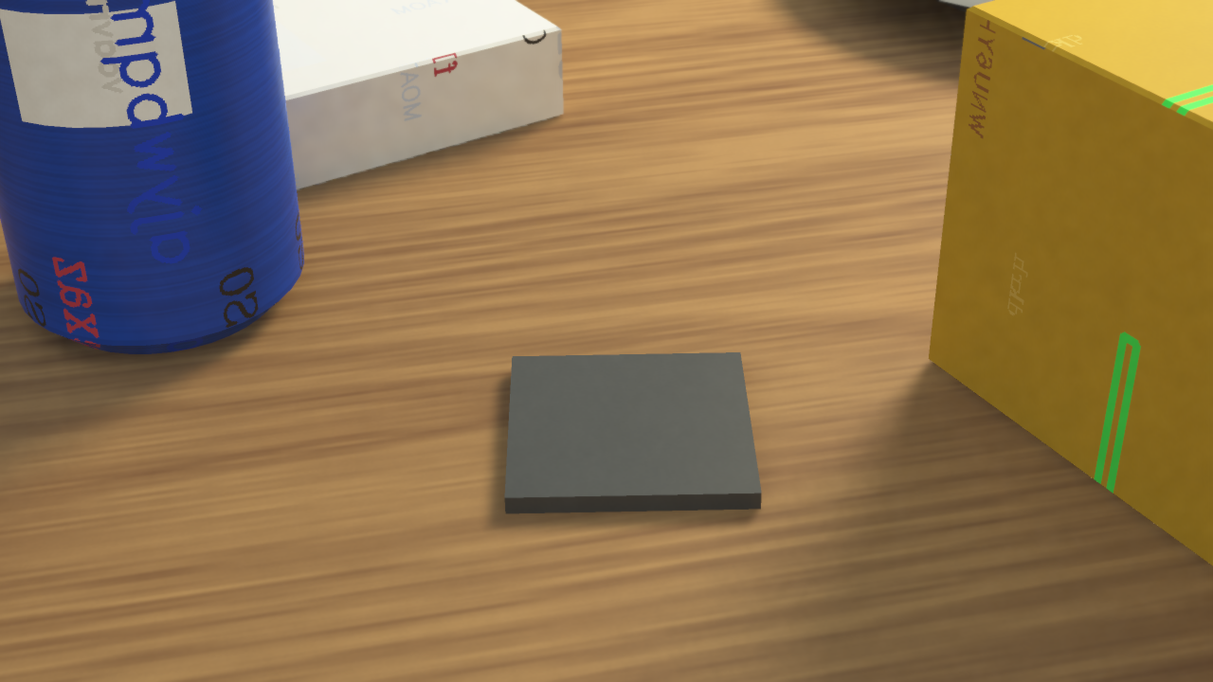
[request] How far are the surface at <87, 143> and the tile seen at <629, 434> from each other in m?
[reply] Approximately 0.119 meters.
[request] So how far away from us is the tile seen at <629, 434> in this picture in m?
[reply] Approximately 0.334 meters.
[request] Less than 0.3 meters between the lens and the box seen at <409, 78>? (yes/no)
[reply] No.
